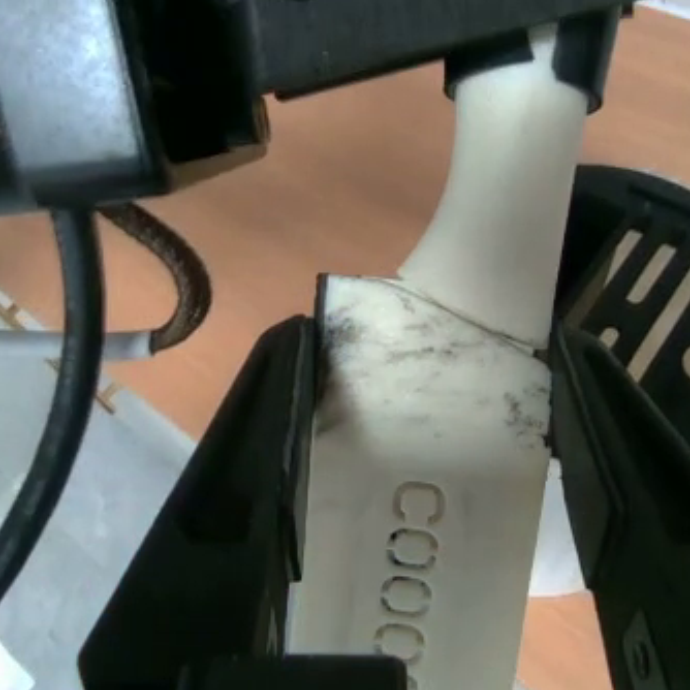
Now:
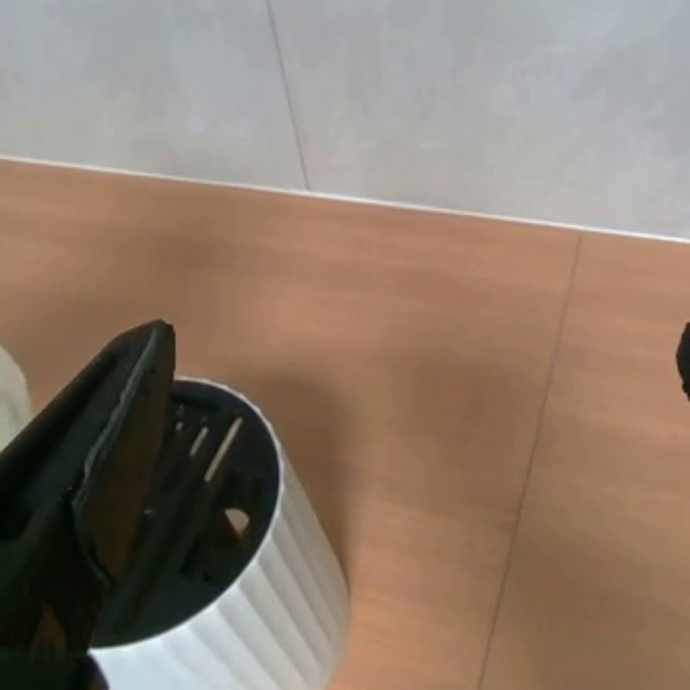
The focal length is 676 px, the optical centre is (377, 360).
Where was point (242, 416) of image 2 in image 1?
out of view
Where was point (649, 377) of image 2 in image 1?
out of view
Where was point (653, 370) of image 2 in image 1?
out of view
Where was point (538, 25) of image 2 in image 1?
out of view
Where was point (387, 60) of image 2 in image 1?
out of view
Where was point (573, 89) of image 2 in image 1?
out of view
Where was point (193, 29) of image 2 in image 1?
out of view
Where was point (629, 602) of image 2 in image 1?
out of view
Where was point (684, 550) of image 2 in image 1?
out of view
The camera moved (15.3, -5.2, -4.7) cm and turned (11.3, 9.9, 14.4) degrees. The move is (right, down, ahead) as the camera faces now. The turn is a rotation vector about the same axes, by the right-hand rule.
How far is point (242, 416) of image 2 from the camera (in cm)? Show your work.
Match in image 1: out of view, so can't triangulate
Depth by eye ≈ 34.3 cm
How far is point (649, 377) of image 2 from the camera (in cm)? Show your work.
Match in image 1: out of view, so can't triangulate
Depth by eye ≈ 54.2 cm
